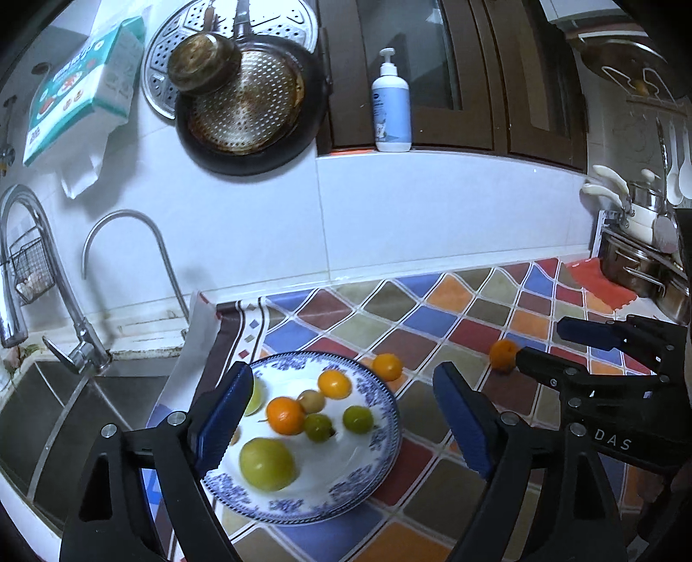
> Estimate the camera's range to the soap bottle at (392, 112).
About 34 cm.
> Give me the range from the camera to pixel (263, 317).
About 44 cm.
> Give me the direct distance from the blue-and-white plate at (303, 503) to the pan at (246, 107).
About 44 cm.
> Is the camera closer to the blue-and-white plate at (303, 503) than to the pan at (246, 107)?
Yes.
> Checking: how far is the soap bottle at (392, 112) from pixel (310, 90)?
About 14 cm.
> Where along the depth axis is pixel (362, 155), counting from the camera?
About 37 cm.
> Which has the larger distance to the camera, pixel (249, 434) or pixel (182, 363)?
Pixel (182, 363).
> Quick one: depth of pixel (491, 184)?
About 41 cm.
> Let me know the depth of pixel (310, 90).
About 28 cm.
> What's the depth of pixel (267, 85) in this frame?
About 26 cm.
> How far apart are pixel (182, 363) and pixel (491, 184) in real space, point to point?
About 58 cm.
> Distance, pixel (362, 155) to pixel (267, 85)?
About 18 cm.
